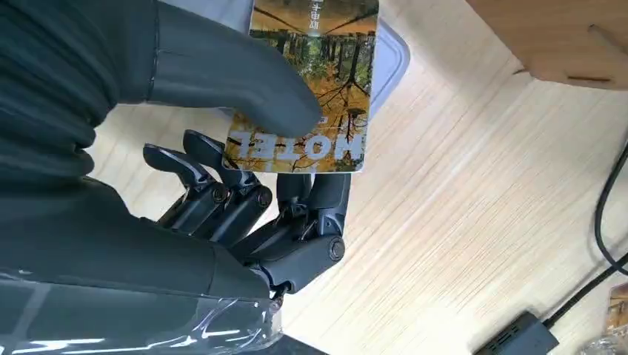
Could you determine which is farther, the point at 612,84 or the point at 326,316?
the point at 326,316

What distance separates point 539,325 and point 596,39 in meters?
0.262

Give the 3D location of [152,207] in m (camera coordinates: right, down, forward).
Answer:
(-0.103, 0.017, 0.204)

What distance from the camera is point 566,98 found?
231 mm

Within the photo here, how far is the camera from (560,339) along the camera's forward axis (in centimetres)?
33.3

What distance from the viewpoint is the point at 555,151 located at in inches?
9.76

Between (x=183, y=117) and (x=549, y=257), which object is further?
(x=549, y=257)

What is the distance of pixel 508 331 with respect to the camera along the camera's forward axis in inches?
12.04

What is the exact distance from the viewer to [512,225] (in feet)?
0.880

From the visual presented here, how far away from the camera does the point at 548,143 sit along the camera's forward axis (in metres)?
0.243

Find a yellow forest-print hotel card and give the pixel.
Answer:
(311, 81)

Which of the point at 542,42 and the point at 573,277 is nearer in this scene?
the point at 542,42

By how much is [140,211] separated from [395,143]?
172 mm

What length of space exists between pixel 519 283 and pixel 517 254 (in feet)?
0.115

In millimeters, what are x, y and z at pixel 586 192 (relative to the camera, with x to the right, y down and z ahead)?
(233, 11, 272)

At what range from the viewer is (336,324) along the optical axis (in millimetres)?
270

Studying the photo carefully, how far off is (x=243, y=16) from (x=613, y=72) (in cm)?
18.8

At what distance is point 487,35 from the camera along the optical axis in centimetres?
20.1
